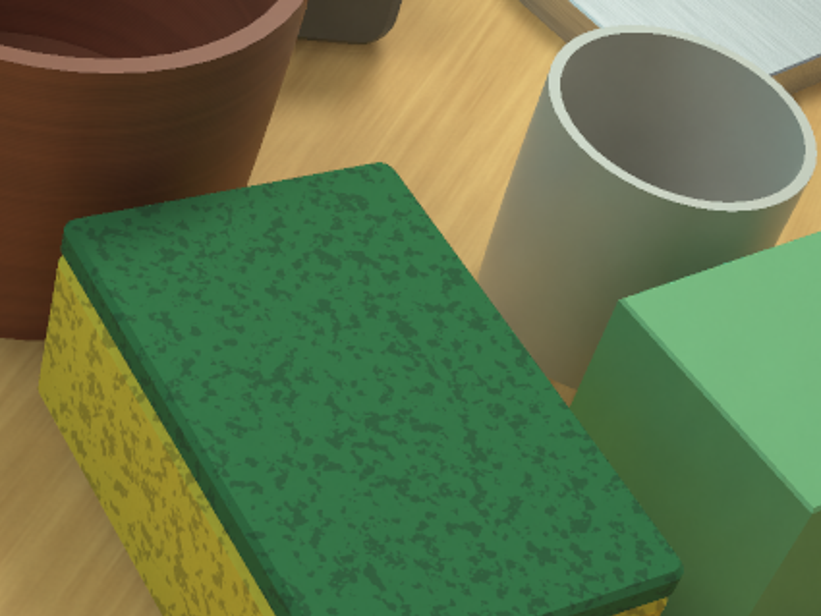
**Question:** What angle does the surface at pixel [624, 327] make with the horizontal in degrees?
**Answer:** 90

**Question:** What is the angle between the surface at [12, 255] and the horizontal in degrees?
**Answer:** 86

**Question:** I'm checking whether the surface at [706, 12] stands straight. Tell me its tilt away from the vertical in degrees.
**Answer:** 90

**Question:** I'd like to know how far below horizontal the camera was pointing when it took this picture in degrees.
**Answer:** 42

